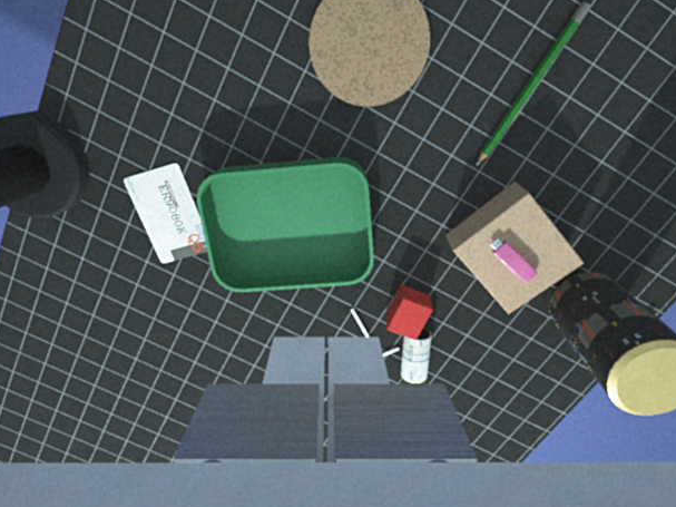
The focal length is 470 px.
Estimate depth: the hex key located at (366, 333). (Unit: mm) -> 473mm.
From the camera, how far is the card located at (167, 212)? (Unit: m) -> 0.44m.
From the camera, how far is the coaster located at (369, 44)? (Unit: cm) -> 37cm.
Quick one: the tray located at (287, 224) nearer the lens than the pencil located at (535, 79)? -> No.
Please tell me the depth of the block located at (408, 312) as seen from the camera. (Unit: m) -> 0.43m.
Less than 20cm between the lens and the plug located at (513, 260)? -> No.
